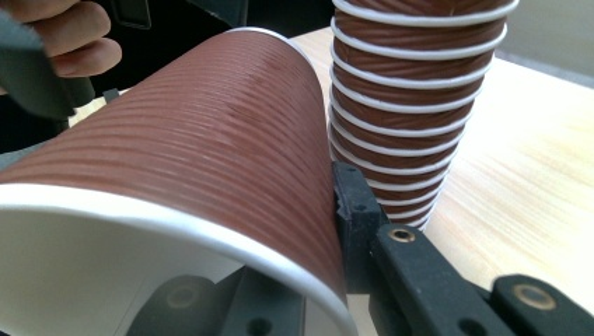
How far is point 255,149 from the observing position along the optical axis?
0.071 m

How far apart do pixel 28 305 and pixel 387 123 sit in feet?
0.529

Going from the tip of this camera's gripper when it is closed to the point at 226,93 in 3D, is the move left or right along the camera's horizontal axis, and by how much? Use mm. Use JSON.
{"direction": "left", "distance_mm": 28}

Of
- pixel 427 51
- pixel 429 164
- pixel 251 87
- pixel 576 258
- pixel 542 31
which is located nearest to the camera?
pixel 251 87

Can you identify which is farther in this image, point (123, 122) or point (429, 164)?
point (429, 164)

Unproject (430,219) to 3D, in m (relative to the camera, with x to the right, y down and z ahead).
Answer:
(0.116, 0.045, 0.263)

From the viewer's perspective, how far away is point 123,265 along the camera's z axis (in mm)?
135

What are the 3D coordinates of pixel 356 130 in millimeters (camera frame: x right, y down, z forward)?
(35, -22, 179)

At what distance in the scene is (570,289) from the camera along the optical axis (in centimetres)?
21.4

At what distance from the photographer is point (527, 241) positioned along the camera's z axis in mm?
242

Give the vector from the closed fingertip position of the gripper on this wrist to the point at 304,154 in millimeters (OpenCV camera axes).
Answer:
(-7, -10, -27)

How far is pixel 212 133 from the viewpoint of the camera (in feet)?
0.221

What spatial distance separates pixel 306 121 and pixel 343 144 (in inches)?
3.69

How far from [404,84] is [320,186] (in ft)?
0.279

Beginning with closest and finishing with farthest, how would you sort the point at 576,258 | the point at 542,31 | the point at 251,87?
the point at 251,87 → the point at 576,258 → the point at 542,31

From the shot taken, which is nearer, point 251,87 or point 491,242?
point 251,87

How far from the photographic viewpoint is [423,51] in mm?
131

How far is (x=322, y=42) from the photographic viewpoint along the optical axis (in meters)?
0.557

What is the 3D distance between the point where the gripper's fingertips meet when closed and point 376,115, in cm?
7.2

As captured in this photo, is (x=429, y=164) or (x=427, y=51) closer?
(x=427, y=51)

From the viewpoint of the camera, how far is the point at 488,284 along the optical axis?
219 millimetres

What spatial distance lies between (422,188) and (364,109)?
71 millimetres

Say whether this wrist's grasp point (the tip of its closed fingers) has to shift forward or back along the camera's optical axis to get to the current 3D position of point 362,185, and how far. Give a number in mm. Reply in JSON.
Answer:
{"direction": "back", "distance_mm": 18}

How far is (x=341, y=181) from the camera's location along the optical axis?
0.318 feet

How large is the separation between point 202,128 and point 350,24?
0.106m

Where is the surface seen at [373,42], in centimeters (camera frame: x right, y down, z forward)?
(3.5, -5.7, 13.9)
